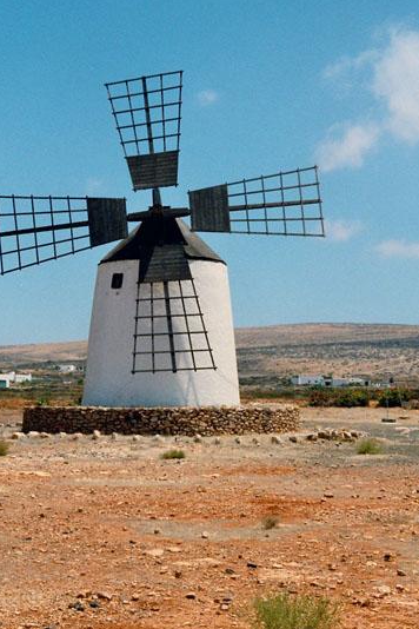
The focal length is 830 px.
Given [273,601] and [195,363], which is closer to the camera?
[273,601]

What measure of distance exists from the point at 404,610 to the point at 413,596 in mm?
479

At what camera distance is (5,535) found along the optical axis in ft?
32.9

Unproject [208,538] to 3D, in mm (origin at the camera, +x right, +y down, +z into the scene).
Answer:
(-8, 2742, 10189)

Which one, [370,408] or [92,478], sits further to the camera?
[370,408]

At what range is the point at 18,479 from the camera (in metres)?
14.9

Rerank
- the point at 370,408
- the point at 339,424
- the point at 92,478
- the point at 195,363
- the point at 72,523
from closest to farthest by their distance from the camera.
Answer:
the point at 72,523
the point at 92,478
the point at 195,363
the point at 339,424
the point at 370,408

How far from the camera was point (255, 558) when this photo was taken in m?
9.11

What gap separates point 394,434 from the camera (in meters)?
26.6

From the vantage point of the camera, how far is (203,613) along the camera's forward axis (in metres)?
7.24

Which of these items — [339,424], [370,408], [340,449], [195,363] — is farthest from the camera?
[370,408]

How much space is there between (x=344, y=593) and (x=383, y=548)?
2.12 meters

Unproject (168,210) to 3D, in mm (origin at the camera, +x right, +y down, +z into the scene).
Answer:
(-1283, -3286, 26258)

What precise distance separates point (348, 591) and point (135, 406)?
17248 millimetres

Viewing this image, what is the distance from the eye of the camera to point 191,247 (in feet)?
84.6

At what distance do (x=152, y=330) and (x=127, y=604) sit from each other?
17819 mm

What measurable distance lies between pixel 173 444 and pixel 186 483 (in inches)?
256

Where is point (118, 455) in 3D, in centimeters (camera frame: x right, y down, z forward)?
(-212, 327, 1933)

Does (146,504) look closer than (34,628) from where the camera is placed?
No

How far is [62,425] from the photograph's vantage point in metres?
23.7

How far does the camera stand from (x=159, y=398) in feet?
81.8

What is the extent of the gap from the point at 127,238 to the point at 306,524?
1672cm

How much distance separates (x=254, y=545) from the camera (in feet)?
32.0
